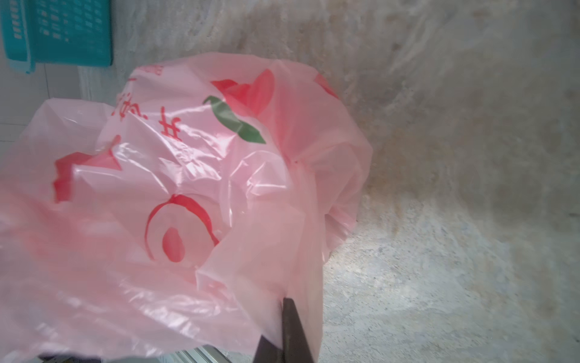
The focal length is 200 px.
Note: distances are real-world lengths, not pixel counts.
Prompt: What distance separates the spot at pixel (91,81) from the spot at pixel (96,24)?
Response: Taking depth into account, the spot at pixel (91,81) and the spot at pixel (96,24) are 16.3 centimeters apart.

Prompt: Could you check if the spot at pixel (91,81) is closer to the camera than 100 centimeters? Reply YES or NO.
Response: YES

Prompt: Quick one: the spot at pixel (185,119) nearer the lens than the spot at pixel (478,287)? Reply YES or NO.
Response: YES

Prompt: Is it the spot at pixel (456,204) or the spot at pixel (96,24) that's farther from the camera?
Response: Checking the spot at pixel (456,204) against the spot at pixel (96,24), the farther from the camera turns out to be the spot at pixel (96,24).

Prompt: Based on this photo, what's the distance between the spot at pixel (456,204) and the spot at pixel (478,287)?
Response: A string stretched from the spot at pixel (456,204) to the spot at pixel (478,287) would measure 5.2 centimeters.

